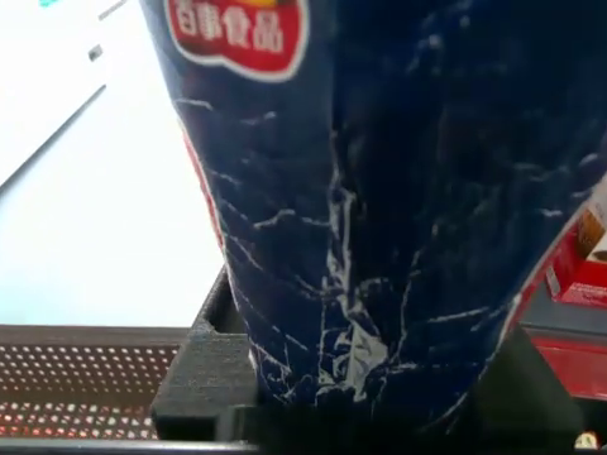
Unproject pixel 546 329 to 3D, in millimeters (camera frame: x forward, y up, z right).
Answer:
(273, -68, 164)

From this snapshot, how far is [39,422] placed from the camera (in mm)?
371

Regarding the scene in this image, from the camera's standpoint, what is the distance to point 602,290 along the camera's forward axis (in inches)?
10.82

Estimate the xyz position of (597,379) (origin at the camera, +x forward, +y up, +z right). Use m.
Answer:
(0.263, -0.099, 0.192)

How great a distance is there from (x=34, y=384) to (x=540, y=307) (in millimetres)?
426

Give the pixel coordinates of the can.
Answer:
(383, 228)

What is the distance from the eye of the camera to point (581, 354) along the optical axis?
261 mm

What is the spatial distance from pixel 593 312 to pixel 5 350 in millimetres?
465

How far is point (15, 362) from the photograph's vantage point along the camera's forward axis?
0.360 meters

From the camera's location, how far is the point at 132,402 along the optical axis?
15.12 inches

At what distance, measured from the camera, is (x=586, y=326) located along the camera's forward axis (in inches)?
10.79

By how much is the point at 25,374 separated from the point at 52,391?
27 millimetres

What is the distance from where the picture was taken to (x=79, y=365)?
14.47 inches

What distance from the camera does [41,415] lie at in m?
0.372
